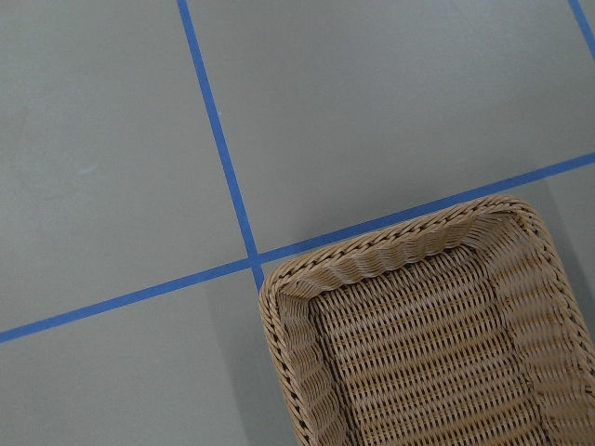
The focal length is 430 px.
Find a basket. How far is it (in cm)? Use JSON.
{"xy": [432, 329], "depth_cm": 40.3}
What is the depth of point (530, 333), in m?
0.380
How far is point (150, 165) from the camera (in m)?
0.453
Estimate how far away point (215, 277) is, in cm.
43.2
